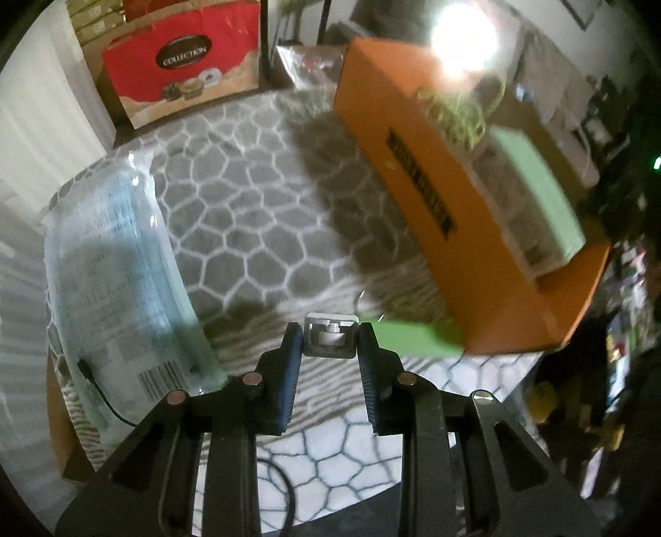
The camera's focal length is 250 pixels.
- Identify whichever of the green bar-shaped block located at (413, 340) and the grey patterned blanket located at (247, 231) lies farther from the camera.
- the grey patterned blanket
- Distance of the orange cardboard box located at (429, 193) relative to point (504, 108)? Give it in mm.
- 264 millimeters
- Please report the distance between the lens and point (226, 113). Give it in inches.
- 8.8 inches
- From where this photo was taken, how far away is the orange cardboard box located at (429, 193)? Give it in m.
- 0.167 meters
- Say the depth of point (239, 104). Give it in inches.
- 9.0 inches
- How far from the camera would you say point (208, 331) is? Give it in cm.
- 16.2 centimeters
